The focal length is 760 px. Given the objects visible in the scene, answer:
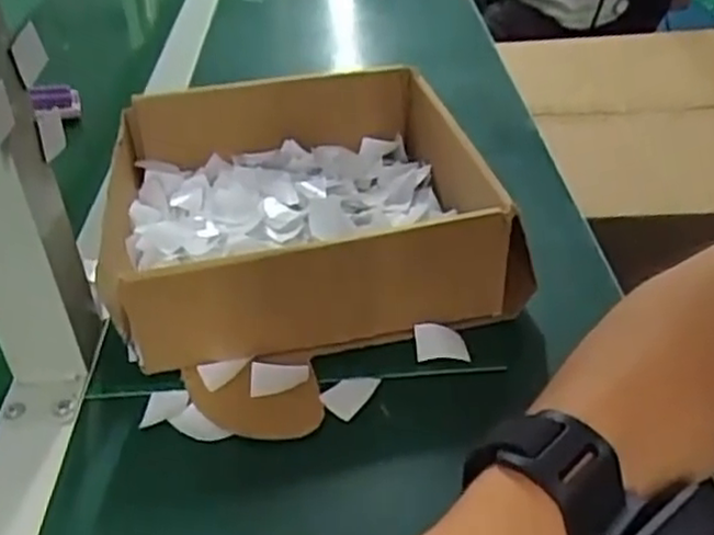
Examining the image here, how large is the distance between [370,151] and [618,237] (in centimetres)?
23.1

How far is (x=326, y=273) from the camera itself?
0.378 metres

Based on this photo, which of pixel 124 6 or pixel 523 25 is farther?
pixel 124 6

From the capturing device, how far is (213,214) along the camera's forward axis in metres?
0.472

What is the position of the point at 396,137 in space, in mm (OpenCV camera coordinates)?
(28, -94, 550)

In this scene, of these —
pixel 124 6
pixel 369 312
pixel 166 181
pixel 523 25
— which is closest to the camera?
pixel 369 312

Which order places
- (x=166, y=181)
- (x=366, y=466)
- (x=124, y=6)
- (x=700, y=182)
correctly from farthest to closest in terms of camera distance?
(x=124, y=6)
(x=700, y=182)
(x=166, y=181)
(x=366, y=466)

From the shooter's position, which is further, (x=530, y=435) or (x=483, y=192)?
(x=483, y=192)

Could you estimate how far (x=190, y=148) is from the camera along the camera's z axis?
53.6 centimetres

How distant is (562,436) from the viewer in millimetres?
285

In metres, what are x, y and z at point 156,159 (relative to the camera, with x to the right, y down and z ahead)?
(-0.140, -0.075, 0.528)

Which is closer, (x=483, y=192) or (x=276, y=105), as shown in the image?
(x=483, y=192)

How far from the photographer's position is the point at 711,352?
1.053 ft

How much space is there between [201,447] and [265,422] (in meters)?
0.033

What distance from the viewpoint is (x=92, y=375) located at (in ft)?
1.325

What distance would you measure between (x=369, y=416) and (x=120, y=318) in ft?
0.436

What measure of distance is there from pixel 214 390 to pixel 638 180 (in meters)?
0.591

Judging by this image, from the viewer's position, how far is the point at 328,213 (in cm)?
46.5

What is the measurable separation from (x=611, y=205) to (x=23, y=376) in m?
0.642

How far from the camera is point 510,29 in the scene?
128.8 centimetres

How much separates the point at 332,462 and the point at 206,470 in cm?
5.9

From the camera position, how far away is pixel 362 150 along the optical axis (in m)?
0.561

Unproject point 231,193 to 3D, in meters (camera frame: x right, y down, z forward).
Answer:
(-0.079, -0.047, 0.477)
